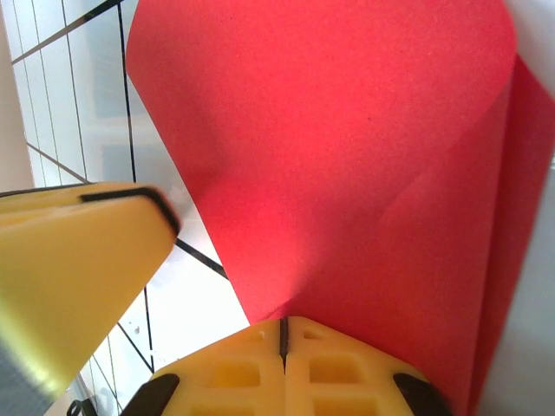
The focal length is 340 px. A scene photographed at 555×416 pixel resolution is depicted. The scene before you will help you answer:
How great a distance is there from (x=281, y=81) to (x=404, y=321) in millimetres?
60

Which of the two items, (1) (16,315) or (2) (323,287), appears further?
(2) (323,287)

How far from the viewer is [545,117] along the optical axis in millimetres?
47

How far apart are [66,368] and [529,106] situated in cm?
9.1

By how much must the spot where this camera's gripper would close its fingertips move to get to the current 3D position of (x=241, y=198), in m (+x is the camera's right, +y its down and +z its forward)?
(-0.013, -0.038, 0.010)

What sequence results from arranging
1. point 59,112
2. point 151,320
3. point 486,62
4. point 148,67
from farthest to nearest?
point 59,112 > point 151,320 > point 148,67 > point 486,62

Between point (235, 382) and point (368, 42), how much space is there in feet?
0.239

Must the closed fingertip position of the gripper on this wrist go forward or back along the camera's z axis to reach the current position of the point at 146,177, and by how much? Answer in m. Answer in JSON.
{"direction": "forward", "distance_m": 0.067}

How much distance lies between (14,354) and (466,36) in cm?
9.3

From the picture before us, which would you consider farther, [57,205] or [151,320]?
[151,320]

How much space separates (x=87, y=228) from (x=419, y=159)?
2.65 inches

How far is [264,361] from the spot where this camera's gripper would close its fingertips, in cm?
2.6

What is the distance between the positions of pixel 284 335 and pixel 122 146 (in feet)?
0.468

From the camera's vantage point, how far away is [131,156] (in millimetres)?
170

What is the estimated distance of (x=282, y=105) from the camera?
8.3 cm

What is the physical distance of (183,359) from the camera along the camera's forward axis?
6.9cm

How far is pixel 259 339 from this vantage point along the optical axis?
3.10 inches

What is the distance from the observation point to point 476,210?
2.15 inches

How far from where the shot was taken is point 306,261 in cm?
8.6

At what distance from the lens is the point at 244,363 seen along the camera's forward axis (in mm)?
70

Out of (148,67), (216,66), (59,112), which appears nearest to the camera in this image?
(216,66)

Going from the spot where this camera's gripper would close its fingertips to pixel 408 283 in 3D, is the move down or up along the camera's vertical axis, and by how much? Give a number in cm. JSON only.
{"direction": "up", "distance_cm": 2.0}

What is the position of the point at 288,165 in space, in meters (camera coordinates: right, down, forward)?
(0.003, -0.011, 0.086)

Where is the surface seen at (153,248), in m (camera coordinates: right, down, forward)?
(-0.029, 0.009, 0.081)

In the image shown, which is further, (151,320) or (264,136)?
(151,320)

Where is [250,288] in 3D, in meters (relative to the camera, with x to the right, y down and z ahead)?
(-0.009, 0.024, 0.108)

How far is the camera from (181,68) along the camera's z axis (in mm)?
116
